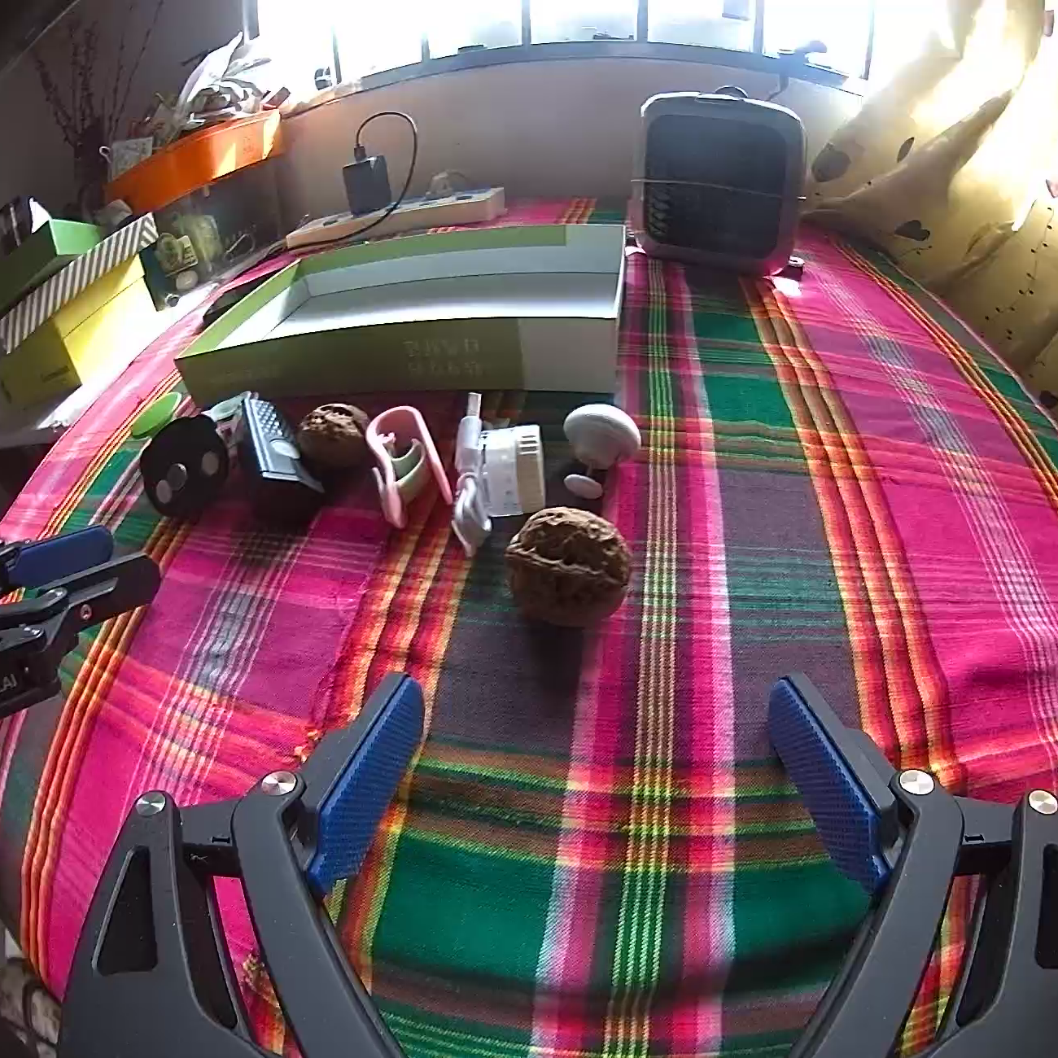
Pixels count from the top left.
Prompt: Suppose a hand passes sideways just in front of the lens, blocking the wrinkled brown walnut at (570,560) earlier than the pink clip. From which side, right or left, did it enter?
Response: Right

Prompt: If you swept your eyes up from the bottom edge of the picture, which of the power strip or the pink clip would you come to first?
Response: The pink clip

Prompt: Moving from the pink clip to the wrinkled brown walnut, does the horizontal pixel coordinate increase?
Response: Yes

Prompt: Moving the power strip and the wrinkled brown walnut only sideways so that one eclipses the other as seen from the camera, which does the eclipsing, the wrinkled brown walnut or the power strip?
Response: The wrinkled brown walnut

